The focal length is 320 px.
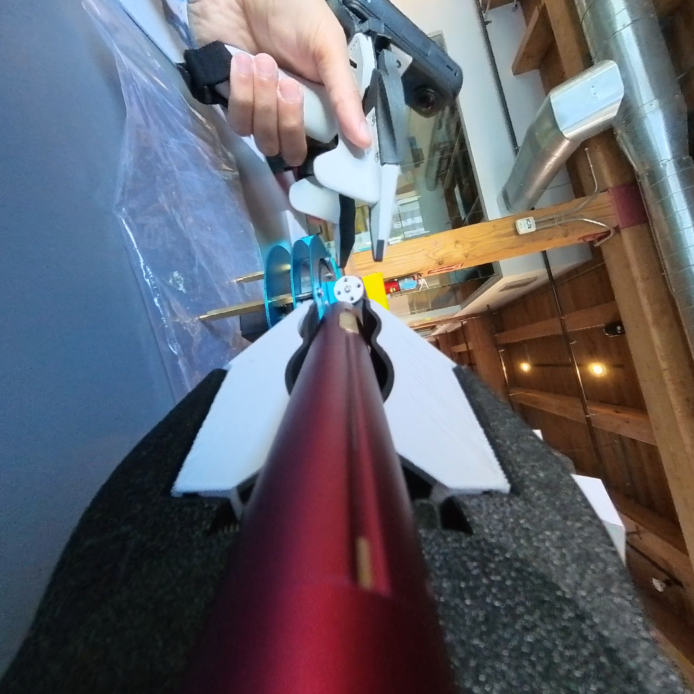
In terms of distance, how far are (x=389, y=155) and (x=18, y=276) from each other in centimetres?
20.6

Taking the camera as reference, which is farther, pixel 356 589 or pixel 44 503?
pixel 44 503

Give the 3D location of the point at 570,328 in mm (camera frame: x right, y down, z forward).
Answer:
(2843, -246, 4104)

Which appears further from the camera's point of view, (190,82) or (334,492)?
(190,82)

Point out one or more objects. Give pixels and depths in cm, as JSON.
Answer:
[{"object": "small silver hub", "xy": [347, 290], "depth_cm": 15.1}, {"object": "blue discs", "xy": [276, 281], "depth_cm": 19.8}, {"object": "red screwdriver", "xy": [334, 470], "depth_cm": 5.4}]

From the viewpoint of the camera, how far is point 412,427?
0.252 ft

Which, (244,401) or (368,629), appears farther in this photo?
(244,401)

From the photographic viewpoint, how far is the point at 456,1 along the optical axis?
422.7 centimetres

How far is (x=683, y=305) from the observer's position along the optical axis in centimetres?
211.7

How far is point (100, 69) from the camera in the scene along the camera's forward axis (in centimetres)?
14.8

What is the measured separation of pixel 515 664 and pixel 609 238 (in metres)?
3.474

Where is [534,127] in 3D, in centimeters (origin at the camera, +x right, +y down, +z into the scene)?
(160.0, -188.3, 268.4)

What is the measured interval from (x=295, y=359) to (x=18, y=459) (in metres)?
0.083

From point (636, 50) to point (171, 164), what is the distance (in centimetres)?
333.9

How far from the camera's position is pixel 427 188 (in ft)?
14.647

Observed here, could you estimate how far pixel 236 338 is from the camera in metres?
0.231

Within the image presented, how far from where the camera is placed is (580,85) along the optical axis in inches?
89.31

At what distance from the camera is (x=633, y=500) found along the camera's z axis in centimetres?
412.2
